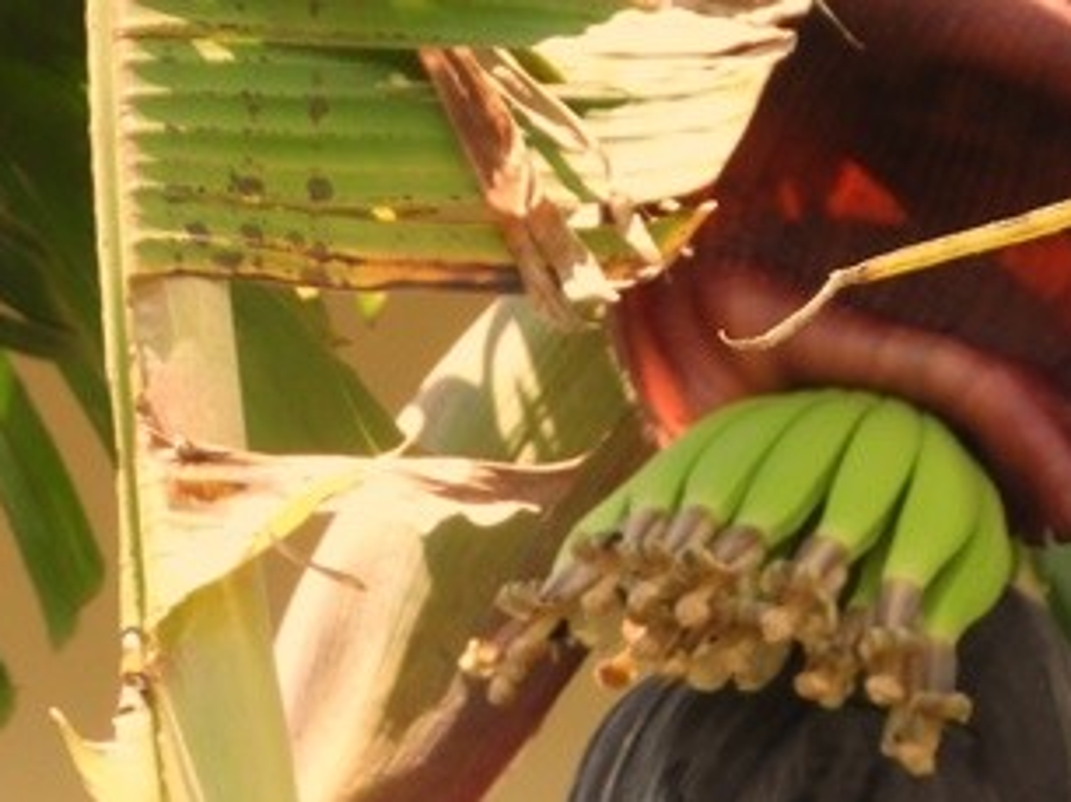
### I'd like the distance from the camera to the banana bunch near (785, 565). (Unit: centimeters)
Around 152.5 centimeters.

